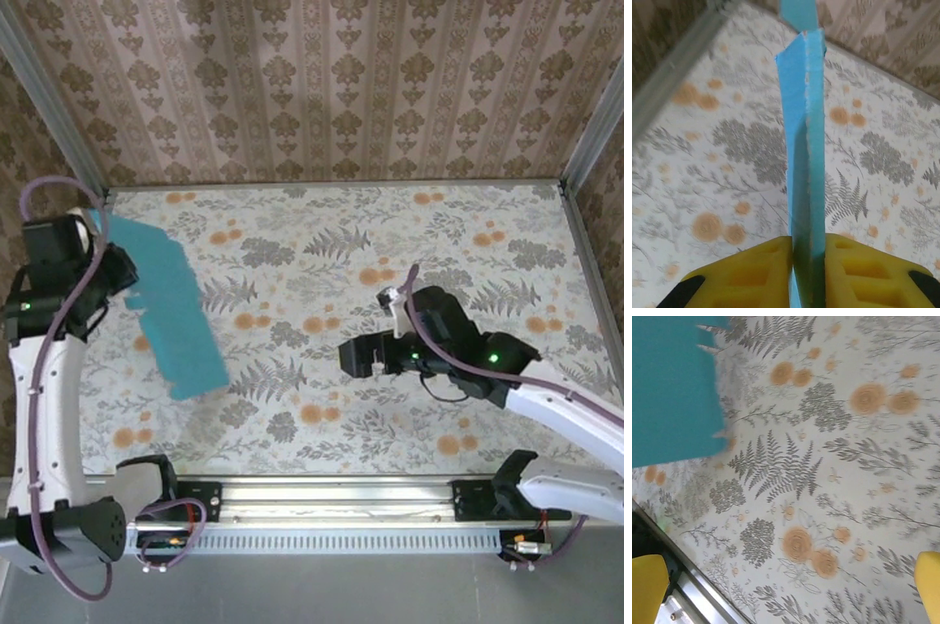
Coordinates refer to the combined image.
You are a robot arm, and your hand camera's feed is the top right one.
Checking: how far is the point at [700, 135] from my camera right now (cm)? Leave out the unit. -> 40.8
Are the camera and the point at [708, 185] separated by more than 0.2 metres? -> yes
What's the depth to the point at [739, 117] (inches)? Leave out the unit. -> 17.1
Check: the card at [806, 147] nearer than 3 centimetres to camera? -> no
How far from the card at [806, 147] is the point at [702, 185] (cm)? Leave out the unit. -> 33.9
